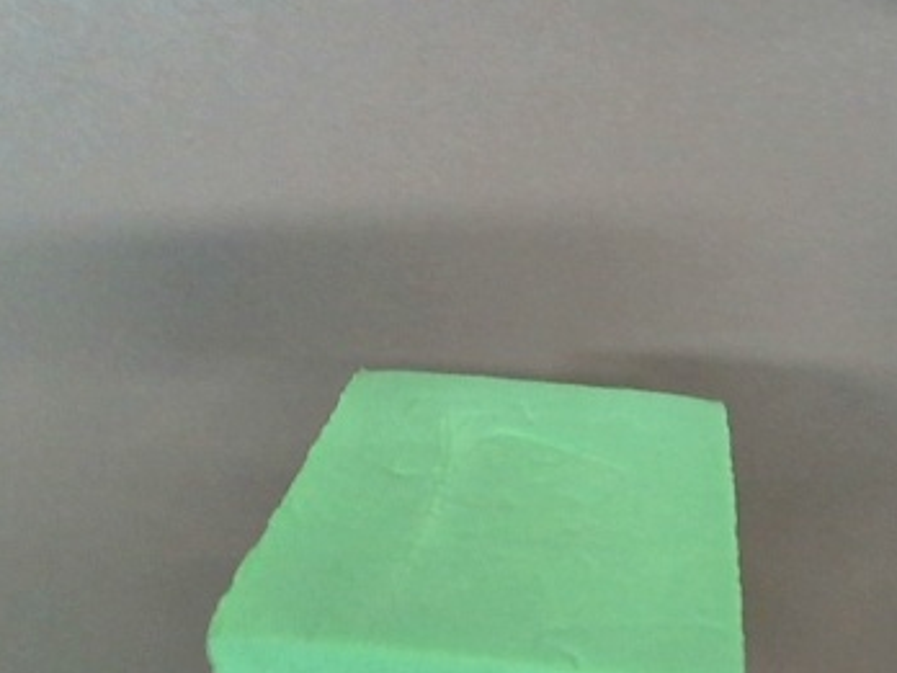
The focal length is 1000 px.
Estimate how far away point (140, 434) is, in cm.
23.5
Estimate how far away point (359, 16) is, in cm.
20.2
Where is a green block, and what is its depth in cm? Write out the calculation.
Position in the image: (475, 638)
Opposite edges: (212, 666), (741, 666)
Size in pixels = 741 - 212 = 529 px
Real size: about 6.0 cm
Distance from the camera = focal length * real size / size in pixels = 1000 * 6.0 / 529 = 11.3 cm
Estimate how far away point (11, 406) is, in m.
0.235
